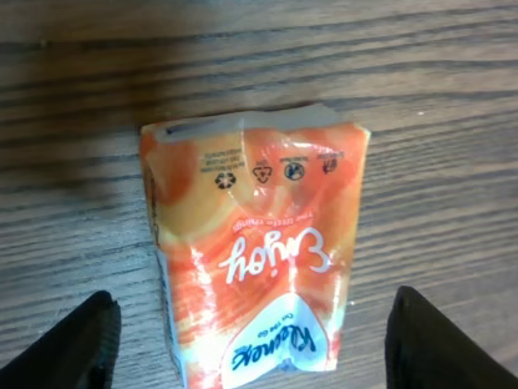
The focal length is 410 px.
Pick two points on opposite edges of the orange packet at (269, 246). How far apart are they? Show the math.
Real span ≈ 4.8 cm
Opposite edges: (160, 262), (354, 235)
Apparent span = sqrt((354 - 160)^2 + (262 - 235)^2) = 196 px
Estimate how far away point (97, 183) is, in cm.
11.0
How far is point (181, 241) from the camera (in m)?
0.091
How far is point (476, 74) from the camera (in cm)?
12.4
